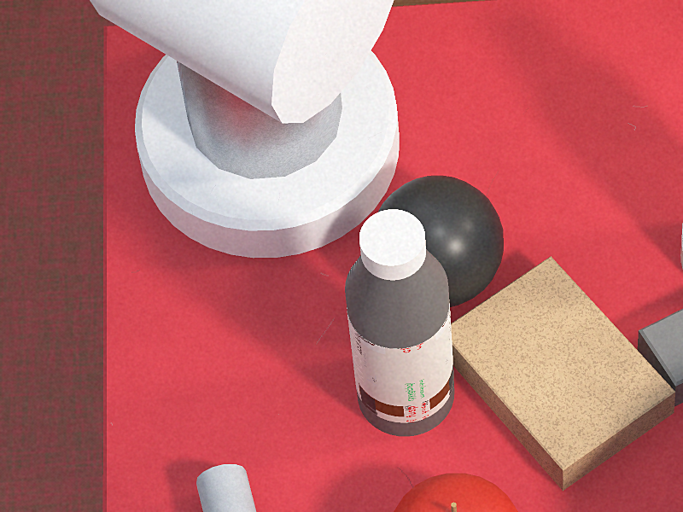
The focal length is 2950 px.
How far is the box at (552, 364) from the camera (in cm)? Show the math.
Physical size ≈ 10.0 cm
Opposite edges: (492, 296), (624, 447)
Apparent size = √((624 − 492)² + (447 − 296)²) = 201 px
Depth = focal length × physical size ÷ apparent size = 2950 × 10.0 ÷ 201 = 146.8 cm
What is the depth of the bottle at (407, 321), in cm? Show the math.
Physical size ≈ 4.7 cm
Opposite edges: (349, 328), (449, 317)
Apparent size = √((449 − 349)² + (328 − 317)²) = 101 px
Depth = focal length × physical size ÷ apparent size = 2950 × 4.7 ÷ 101 = 137.3 cm
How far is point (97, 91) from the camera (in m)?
2.548
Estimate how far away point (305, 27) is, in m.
1.363
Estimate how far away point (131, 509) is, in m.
1.446
